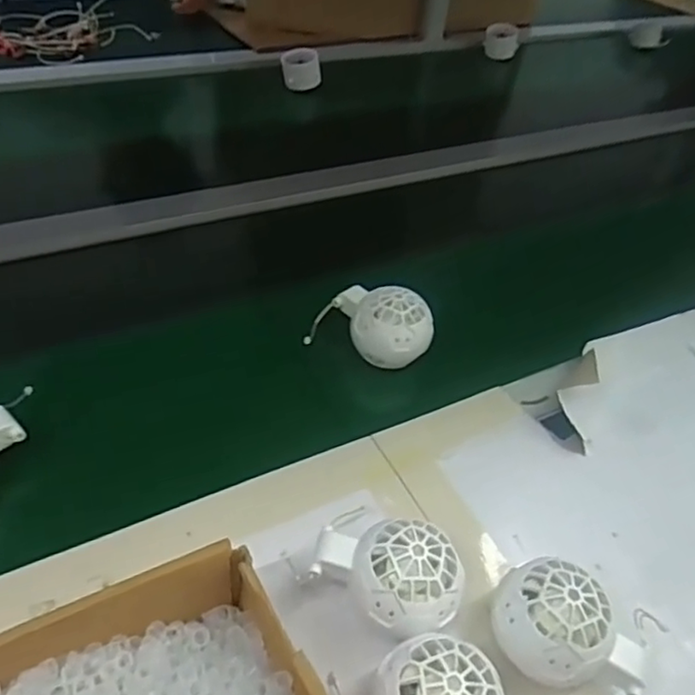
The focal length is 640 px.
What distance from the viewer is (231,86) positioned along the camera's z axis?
1.076 m

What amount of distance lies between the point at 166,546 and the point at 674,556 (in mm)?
328

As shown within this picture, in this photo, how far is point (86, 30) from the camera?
34.24 inches

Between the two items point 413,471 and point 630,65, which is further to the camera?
point 630,65

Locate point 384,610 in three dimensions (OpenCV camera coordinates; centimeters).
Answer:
(1.9, 13.6, 33.4)

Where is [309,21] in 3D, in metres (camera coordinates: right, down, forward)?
(-0.056, -0.478, 0.946)

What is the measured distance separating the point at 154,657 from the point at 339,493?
15.5 cm

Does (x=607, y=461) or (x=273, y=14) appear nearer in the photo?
(x=607, y=461)

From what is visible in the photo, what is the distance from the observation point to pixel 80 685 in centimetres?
29.0

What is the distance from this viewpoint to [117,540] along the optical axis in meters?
0.378

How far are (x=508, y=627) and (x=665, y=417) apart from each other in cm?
23.2

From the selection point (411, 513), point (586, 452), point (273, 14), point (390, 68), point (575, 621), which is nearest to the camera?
point (575, 621)

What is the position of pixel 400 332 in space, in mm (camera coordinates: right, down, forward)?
(40, -11, 488)

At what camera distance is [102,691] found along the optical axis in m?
0.291

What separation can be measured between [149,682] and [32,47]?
32.74 inches

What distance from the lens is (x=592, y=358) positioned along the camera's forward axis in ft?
1.612

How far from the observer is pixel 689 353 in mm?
548

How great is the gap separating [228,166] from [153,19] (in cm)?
28.1

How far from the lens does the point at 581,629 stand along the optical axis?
0.325 metres

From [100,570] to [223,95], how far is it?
92.4 cm

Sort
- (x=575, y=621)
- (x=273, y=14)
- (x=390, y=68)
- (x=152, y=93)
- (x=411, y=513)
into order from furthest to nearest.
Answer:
(x=152, y=93) > (x=390, y=68) > (x=273, y=14) > (x=411, y=513) > (x=575, y=621)

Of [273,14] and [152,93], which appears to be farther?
[152,93]

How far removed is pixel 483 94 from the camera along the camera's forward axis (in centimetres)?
109.1
